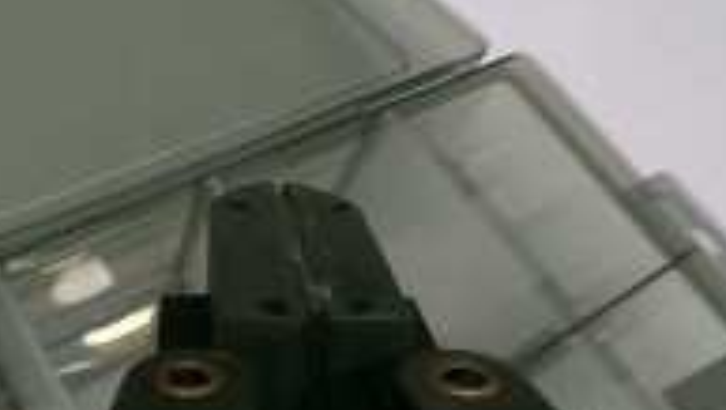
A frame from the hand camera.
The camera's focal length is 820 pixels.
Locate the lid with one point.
<13, 50>
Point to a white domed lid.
I can't find the white domed lid in this picture.
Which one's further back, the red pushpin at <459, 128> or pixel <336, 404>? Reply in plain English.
I can't find the red pushpin in this picture.
